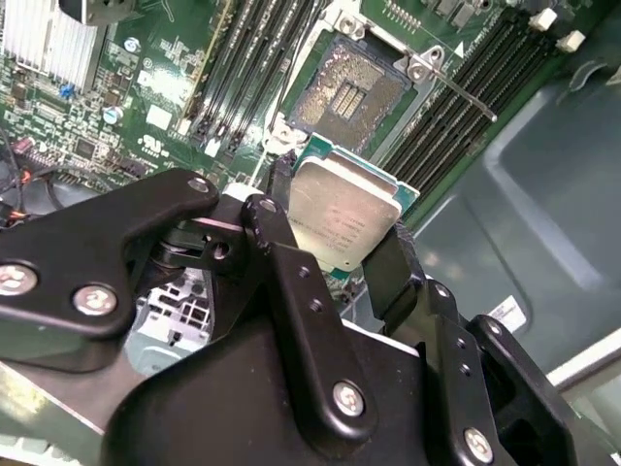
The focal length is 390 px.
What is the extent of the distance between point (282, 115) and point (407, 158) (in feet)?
0.274

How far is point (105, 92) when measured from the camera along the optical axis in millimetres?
229

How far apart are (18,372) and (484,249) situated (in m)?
0.205

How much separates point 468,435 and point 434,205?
211 mm

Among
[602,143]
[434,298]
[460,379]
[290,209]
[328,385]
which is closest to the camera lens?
[328,385]

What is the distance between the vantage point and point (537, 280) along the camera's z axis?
169 millimetres

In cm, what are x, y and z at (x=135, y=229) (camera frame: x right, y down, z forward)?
(-3.7, 0.0, 8.1)

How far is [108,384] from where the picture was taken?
2.40 inches

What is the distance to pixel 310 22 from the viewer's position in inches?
8.05

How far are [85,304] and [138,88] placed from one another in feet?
0.669

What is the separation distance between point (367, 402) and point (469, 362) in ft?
0.126

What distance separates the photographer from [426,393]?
83 millimetres

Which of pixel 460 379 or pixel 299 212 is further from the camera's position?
pixel 299 212

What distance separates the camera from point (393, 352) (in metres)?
0.091

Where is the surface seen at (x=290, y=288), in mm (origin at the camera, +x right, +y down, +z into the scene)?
(-4, 12, 81)

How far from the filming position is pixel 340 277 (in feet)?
0.550

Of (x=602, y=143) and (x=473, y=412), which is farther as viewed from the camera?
(x=602, y=143)

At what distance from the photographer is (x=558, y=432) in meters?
0.087

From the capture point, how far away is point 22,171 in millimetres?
255

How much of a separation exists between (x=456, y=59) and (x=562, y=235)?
11.1 cm

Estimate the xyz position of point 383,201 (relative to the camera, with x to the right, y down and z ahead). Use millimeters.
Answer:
(28, -11, 145)

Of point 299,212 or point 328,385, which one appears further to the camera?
point 299,212

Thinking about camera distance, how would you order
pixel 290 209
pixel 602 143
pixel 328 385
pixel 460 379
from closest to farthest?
pixel 328 385, pixel 460 379, pixel 290 209, pixel 602 143
